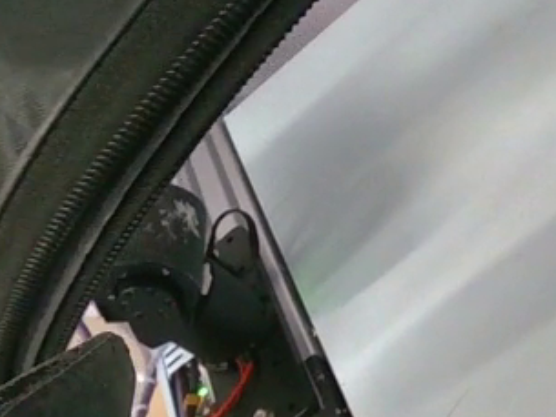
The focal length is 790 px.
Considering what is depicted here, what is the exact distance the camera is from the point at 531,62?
55.0cm

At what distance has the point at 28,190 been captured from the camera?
0.15m

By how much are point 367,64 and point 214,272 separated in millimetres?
251

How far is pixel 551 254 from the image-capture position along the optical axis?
0.45 metres

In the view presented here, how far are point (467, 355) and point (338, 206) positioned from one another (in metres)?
0.18

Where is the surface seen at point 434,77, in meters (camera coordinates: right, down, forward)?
(0.124, -0.102, 0.612)

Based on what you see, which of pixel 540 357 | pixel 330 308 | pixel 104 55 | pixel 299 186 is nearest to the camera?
pixel 104 55

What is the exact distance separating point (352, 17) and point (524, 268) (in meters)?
0.35

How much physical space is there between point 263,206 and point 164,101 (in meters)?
0.53

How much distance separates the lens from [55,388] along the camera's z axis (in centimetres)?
11.7

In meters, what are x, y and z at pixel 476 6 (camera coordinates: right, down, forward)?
(0.160, -0.162, 0.626)

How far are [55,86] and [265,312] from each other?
1.422 feet

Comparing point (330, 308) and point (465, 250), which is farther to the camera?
point (330, 308)

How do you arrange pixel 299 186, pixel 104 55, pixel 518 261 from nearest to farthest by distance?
pixel 104 55 < pixel 518 261 < pixel 299 186

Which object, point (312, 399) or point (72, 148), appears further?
point (312, 399)

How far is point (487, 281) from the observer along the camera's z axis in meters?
0.47

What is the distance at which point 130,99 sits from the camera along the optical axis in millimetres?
135

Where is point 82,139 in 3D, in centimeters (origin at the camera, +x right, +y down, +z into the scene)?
(-3.3, -1.2, 14.0)

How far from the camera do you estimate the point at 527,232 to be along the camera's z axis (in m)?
0.47

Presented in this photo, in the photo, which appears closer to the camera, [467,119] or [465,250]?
[465,250]

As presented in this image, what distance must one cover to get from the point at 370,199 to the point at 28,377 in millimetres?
475

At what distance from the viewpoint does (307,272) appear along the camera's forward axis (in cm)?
58.3

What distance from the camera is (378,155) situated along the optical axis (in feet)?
1.98
